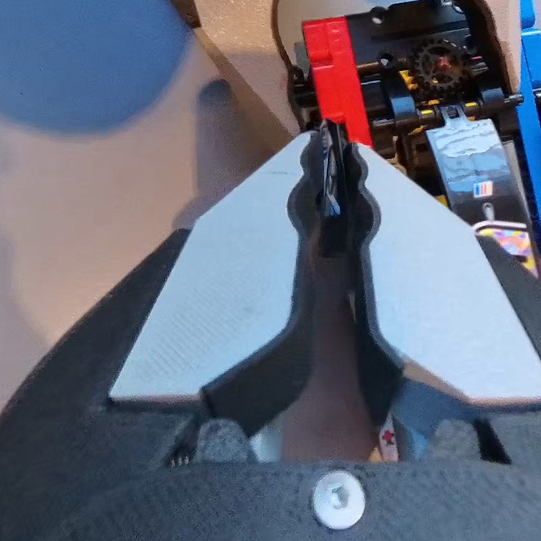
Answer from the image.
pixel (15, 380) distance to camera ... 21.5 cm.
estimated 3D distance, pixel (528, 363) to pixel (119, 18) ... 21.0 cm.
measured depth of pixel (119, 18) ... 19.5 cm.
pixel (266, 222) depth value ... 9.9 cm.
